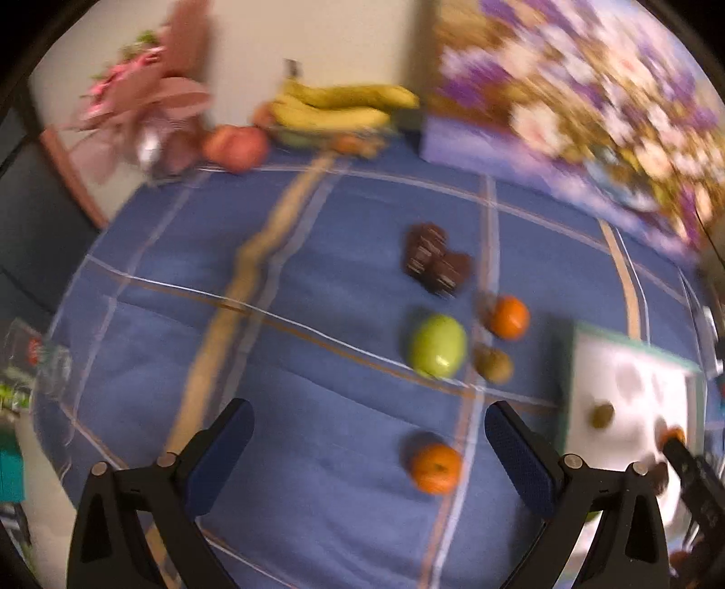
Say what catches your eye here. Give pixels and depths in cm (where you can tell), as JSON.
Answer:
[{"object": "green mango", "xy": [439, 347], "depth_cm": 19.0}, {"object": "tray", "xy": [635, 347]}, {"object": "kiwi", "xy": [494, 363], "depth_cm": 19.6}]

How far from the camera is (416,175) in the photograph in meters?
0.321

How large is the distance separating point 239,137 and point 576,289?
472 millimetres

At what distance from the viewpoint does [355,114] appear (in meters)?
0.296

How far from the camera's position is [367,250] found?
265 mm

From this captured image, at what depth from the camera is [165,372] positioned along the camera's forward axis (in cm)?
21.3

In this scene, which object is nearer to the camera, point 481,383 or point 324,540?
point 324,540

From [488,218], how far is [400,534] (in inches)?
12.69

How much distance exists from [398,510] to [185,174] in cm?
54.8

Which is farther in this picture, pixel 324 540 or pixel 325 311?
pixel 325 311

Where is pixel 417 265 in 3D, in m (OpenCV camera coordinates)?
(0.045, -0.047, 0.240)

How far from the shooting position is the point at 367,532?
160 millimetres

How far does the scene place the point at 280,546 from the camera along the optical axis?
0.151 m

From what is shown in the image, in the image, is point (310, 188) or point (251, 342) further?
point (310, 188)

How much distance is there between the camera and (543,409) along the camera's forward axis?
0.637ft

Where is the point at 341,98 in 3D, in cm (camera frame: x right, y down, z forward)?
(-3.4, -30.6, 29.6)

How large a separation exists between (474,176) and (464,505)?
37.9 centimetres

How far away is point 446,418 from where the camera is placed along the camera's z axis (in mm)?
197
